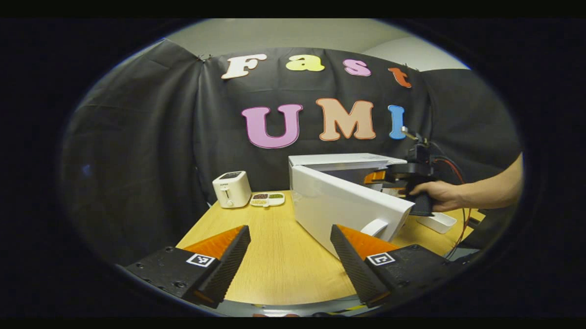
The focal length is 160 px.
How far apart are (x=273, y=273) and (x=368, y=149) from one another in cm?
83.7

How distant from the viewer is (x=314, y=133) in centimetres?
78.5

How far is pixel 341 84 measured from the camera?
2.436 feet

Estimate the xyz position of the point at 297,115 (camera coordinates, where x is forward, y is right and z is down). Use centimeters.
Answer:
(75.8, 2.2, -28.4)

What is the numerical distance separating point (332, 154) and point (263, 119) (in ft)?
1.36

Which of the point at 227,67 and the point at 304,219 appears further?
the point at 227,67

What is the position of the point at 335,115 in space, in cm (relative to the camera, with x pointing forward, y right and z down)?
(77.1, 22.7, -29.4)

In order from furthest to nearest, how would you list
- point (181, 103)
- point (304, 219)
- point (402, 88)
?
point (402, 88) > point (181, 103) > point (304, 219)

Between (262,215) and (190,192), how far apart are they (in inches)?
19.80

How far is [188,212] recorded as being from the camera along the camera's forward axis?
69.9cm

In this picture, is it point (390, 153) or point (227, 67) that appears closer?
point (227, 67)

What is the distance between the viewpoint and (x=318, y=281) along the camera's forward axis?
219 mm

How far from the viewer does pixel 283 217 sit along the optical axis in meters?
0.52

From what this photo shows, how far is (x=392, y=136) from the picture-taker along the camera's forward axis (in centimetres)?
82.6

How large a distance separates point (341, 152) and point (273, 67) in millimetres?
655

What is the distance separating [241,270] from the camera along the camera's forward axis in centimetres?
25.1

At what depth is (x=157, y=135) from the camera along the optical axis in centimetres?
51.2

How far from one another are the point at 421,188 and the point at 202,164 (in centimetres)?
94.2

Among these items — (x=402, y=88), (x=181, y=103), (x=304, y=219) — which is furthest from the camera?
(x=402, y=88)

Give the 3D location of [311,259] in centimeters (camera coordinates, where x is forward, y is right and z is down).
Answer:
(29.6, 4.5, 24.8)

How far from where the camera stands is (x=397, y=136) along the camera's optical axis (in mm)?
829

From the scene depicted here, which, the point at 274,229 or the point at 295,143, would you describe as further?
the point at 295,143

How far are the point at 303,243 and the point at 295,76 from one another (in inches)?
33.43
